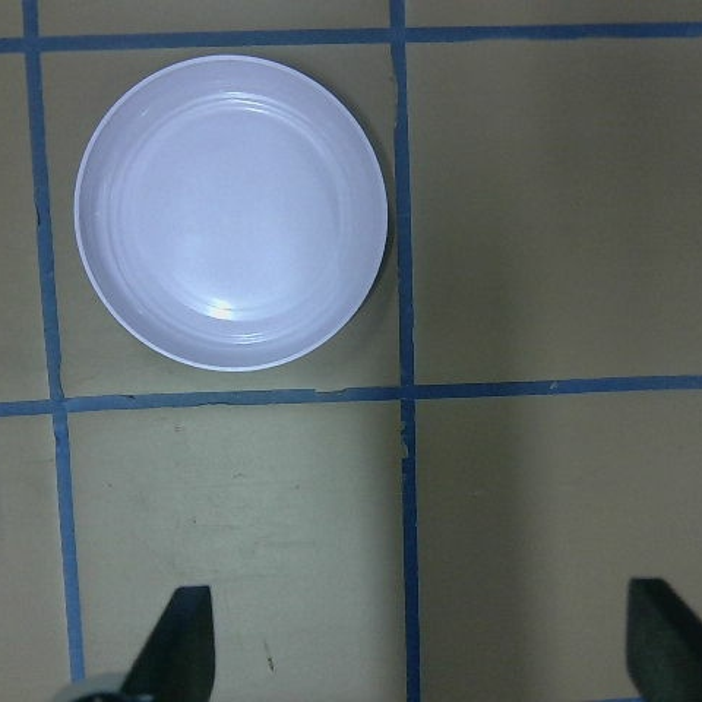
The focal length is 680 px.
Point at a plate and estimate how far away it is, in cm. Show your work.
Pixel: (231, 208)
Endpoints: (231, 56), (231, 370)
Size in pixels = 370 − 56 = 314 px
True size ≈ 19.9 cm
Depth = focal length × true size / size in pixels = 680 × 19.9 / 314 = 43.1 cm
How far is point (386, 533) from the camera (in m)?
0.484
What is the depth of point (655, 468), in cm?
48.4
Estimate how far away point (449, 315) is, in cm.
46.9
